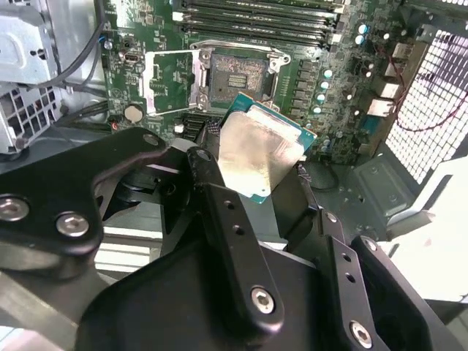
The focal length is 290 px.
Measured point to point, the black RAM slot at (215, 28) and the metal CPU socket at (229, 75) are 4.8 centimetres apart.
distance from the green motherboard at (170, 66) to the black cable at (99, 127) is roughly 12.7 centimetres
